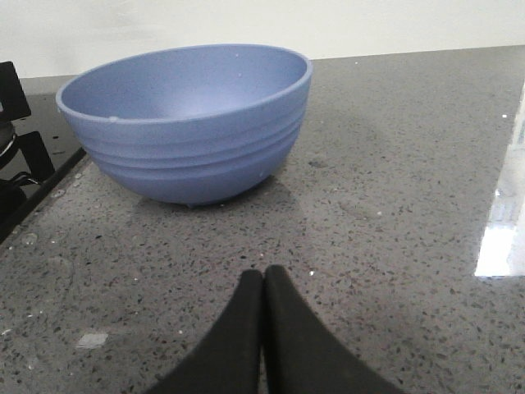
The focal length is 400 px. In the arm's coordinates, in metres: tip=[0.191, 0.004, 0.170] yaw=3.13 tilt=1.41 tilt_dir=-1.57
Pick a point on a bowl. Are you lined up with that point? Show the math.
Bowl: at (189, 125)
Spot straight below the gripper: below the picture
Error right in the picture ≈ -0.031 m
Error up in the picture ≈ 0.083 m
Picture right, in the arm's axes = (cos(yaw), sin(yaw)) = (cos(3.13), sin(3.13)) = (-1.000, 0.012)
Picture up, in the arm's axes = (-sin(yaw), cos(yaw)) = (-0.012, -1.000)
Move = error right * picture right + error up * picture up = -0.031 * (-1.000, 0.012) + 0.083 * (-0.012, -1.000) = (0.030, -0.083) m
Target = tip + move = (0.191, 0.004) + (0.030, -0.083) = (0.221, -0.079) m
Length of the move = sqrt(0.030^2 + (-0.083)^2) = 0.088 m
Lined up (within 0.02 m)? 0.088 >= 0.02, so no
